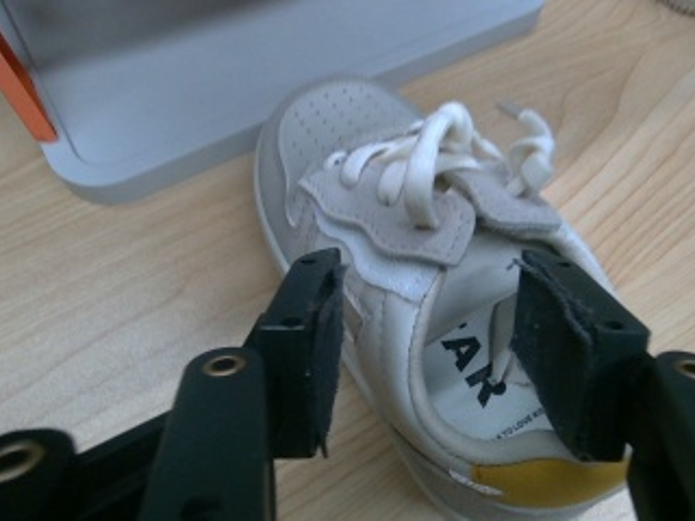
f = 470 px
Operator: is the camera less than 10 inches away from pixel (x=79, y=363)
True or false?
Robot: True
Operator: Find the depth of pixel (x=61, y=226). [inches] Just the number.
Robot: 7.2
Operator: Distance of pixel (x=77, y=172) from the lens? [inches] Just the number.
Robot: 7.1
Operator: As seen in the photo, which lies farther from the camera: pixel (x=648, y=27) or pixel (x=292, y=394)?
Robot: pixel (x=648, y=27)
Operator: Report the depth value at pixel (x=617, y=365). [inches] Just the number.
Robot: 2.7
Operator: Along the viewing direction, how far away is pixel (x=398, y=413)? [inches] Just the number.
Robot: 3.3
